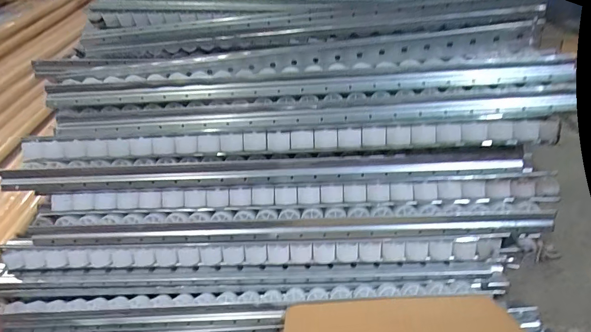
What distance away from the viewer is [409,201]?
54.1cm

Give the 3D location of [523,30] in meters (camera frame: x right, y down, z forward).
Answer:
(0.375, -0.224, 0.571)

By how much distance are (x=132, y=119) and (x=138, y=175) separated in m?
0.095

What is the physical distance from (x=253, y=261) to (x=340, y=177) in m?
0.192

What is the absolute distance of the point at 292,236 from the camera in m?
0.539

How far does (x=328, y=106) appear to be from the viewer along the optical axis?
0.531 m

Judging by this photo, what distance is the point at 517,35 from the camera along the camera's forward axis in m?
0.572

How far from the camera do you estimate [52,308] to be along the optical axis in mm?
570

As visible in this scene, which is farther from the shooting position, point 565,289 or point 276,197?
point 565,289

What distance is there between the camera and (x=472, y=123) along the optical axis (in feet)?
1.698

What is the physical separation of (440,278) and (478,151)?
20.5 cm

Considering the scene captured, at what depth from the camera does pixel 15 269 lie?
0.569 meters

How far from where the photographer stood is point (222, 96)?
1.807 feet

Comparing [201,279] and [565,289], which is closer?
[201,279]

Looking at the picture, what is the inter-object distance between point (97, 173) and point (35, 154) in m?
0.121

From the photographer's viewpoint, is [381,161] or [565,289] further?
[565,289]

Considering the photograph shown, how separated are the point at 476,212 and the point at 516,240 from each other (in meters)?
0.112

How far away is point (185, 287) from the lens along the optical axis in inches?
22.17

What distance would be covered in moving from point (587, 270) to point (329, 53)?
0.623 metres

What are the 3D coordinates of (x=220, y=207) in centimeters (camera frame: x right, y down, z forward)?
(-11.9, 6.5, 54.7)

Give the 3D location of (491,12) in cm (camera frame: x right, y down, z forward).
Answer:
(32.8, -25.8, 58.1)
